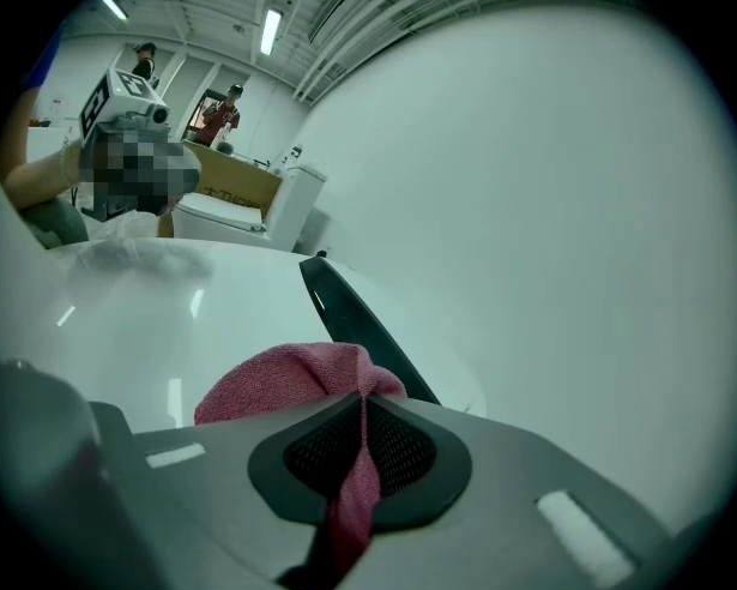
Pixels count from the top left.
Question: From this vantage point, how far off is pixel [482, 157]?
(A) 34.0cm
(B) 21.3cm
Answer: (A) 34.0cm

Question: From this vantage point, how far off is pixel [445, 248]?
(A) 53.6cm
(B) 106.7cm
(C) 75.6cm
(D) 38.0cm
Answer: (D) 38.0cm

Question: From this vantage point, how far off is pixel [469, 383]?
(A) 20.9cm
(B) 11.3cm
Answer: (A) 20.9cm

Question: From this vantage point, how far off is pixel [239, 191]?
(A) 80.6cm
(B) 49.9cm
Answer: (A) 80.6cm

